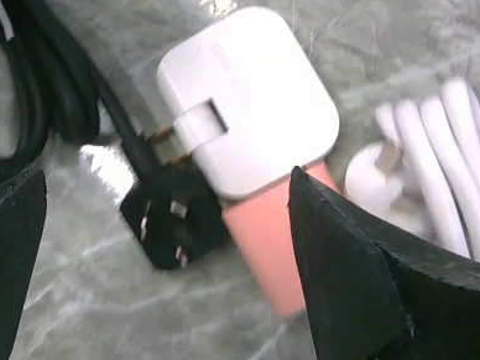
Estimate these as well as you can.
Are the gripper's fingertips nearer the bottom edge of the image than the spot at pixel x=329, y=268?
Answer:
No.
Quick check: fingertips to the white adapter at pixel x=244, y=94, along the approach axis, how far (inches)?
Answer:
The white adapter at pixel x=244, y=94 is 1.8 inches ahead.
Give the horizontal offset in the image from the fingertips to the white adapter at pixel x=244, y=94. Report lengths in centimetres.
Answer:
Maybe 2.9 centimetres right.
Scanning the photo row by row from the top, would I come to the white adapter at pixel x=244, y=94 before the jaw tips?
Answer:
Yes.
